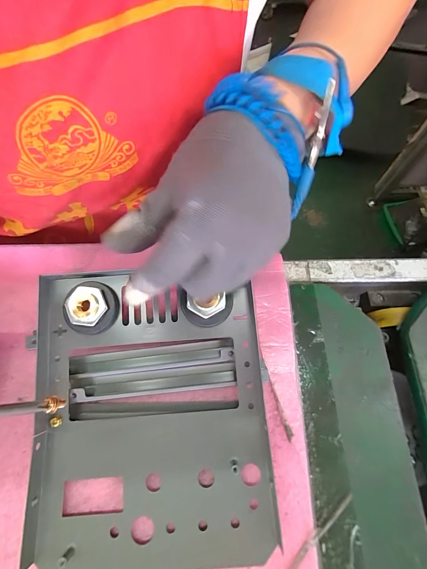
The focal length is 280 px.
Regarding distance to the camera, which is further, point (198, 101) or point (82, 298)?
point (82, 298)

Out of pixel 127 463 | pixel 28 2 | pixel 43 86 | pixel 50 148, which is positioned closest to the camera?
pixel 28 2

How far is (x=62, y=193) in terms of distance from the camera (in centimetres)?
18.8

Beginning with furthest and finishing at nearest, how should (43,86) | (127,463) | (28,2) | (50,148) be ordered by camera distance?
(127,463), (50,148), (43,86), (28,2)

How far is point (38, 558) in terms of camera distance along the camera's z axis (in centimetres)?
17.2

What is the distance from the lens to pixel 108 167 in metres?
0.185

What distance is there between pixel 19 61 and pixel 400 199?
1.333 meters

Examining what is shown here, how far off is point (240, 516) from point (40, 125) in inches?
10.34

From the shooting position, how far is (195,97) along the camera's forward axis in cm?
17.7

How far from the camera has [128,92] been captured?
15.7cm

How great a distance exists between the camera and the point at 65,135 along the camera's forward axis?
0.161 m

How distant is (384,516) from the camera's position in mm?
195

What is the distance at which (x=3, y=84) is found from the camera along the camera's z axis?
13.6 centimetres

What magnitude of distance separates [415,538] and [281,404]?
4.49 inches

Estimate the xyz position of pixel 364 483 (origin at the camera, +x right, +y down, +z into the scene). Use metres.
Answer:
(0.104, 0.137, 0.202)

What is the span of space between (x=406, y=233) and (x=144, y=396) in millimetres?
1149

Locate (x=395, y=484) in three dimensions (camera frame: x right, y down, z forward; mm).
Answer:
(125, 137, 201)

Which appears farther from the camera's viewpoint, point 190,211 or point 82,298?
point 82,298

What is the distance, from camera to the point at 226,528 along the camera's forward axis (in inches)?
7.07

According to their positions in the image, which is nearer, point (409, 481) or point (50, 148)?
point (50, 148)

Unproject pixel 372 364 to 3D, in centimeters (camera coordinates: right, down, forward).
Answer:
(12.5, 6.3, 22.9)

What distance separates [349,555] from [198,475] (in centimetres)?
10.9

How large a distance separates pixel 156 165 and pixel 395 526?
0.290 meters
